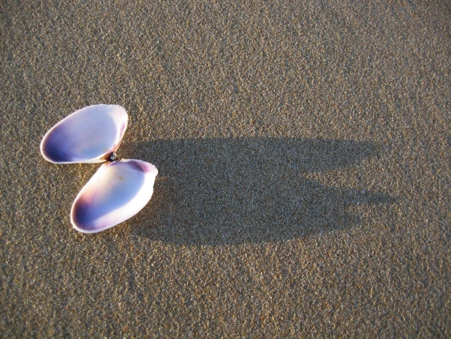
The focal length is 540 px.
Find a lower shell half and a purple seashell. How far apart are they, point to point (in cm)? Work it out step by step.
Lower shell half: at (113, 195), depth ~ 17.0 cm
Purple seashell: at (111, 177), depth ~ 17.1 cm
Gap across the image ~ 0.6 cm
Depth gap = 17.1 - 17.0 = 0.1 cm
Straight-line distance = sqrt(gap across the image**2 + depth gap**2) = sqrt(0.6**2 + 0.1**2) = 0.6 cm
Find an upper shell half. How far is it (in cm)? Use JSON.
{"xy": [85, 135], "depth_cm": 17.5}
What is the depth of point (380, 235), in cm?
17.9
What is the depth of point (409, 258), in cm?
17.7
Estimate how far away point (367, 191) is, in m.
0.18
